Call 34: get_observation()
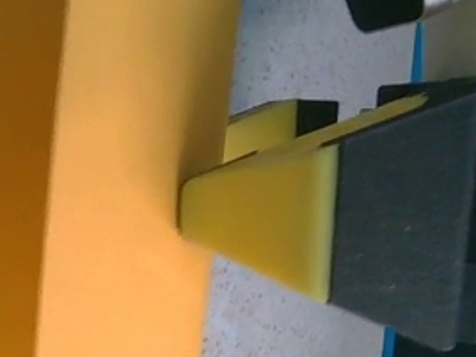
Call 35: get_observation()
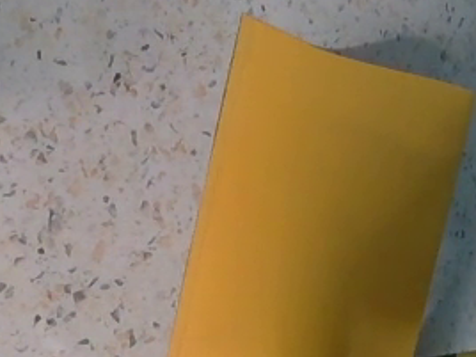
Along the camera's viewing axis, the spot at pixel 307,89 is 8.0in out.
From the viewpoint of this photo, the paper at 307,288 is 8.5in away.
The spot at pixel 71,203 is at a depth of 6.0in.
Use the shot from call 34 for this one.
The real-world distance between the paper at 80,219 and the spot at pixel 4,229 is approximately 2.0in.
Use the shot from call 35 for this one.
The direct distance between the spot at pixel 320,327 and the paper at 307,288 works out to 0.6in.
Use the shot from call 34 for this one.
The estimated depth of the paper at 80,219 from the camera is 5.6in.
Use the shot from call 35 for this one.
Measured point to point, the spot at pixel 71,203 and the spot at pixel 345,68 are 4.0in apart.
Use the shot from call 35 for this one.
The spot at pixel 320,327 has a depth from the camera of 8.8in.
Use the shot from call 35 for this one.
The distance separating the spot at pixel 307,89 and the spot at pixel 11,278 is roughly 4.0in.
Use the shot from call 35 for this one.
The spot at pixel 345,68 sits 8.5in from the camera.
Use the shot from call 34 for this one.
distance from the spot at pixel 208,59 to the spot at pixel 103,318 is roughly 2.8in
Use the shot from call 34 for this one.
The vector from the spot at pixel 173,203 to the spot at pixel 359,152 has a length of 1.8in.
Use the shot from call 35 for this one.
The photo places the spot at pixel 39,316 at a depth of 5.9in.
